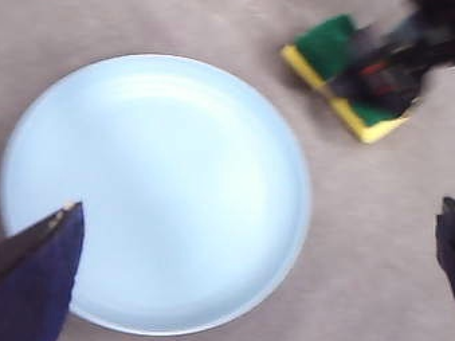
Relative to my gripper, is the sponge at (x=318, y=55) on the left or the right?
Right.
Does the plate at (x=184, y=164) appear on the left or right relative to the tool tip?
Left.
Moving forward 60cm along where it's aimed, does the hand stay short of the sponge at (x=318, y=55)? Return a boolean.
False
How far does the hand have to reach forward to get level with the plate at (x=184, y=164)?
Roughly 28.3cm.
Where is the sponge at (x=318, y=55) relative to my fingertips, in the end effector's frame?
Right by 4.7cm, down by 7.1cm, forward by 36.6cm.
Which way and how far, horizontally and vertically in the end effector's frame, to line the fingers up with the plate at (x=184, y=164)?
Left by 5.6cm, down by 12.9cm.
